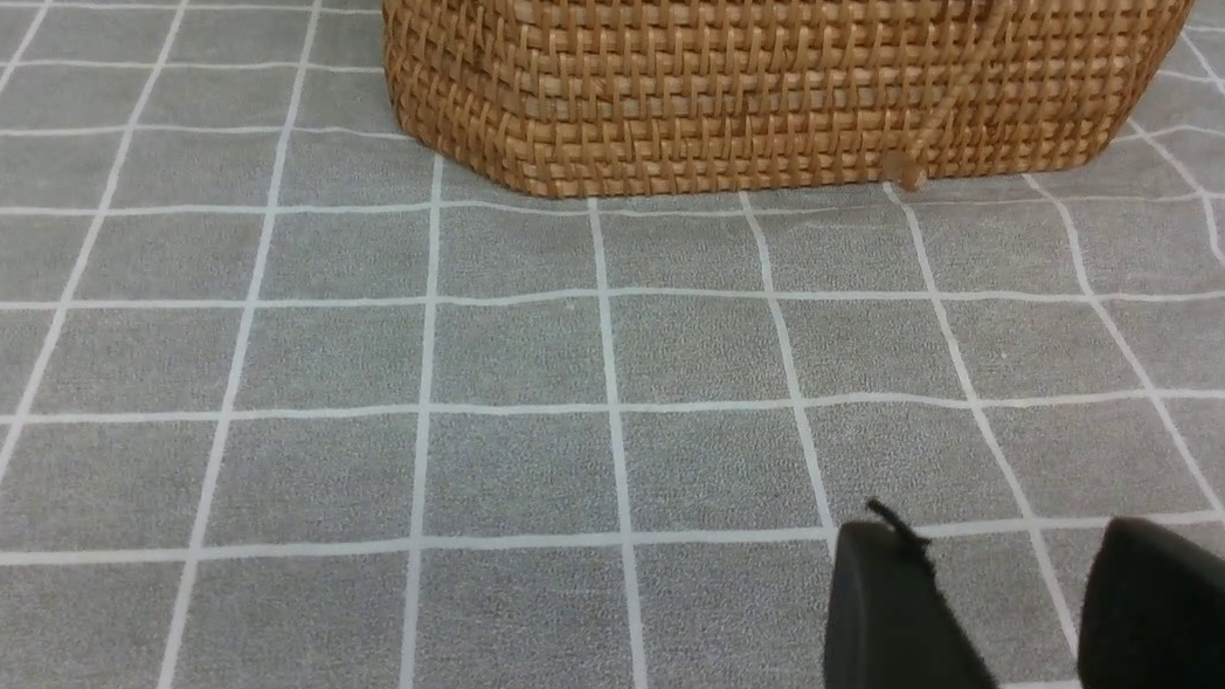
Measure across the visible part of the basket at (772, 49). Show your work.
True span: about 24.5 cm
Edge pixels: (383, 47), (1170, 47)
Span in pixels = 1170 - 383 = 787 px
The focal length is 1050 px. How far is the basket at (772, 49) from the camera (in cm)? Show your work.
Distance = focal length * true span / span in pixels = 1050 * 24.5 / 787 = 32.7 cm
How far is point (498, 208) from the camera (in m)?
0.32
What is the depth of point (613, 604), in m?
0.23
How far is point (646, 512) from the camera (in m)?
0.25
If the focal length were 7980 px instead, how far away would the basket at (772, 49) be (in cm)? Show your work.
Distance = focal length * true span / span in pixels = 7980 * 24.5 / 787 = 248.4 cm
